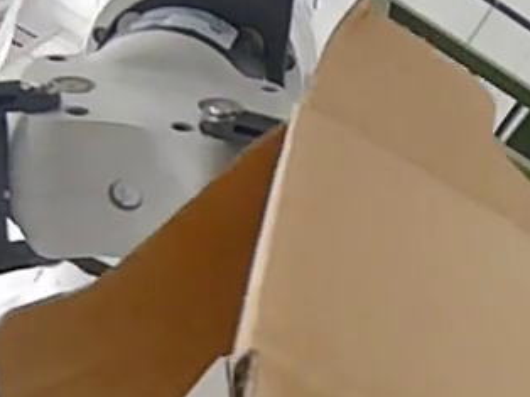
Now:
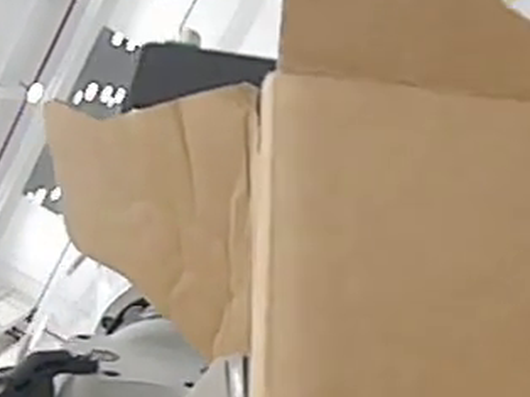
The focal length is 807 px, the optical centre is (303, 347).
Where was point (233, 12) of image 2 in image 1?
out of view
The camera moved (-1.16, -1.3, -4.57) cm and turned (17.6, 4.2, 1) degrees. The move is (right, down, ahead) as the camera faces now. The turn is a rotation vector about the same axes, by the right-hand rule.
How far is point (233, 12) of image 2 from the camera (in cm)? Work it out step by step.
In image 1: out of view, so can't triangulate
Depth by eye ~ 647.8 cm
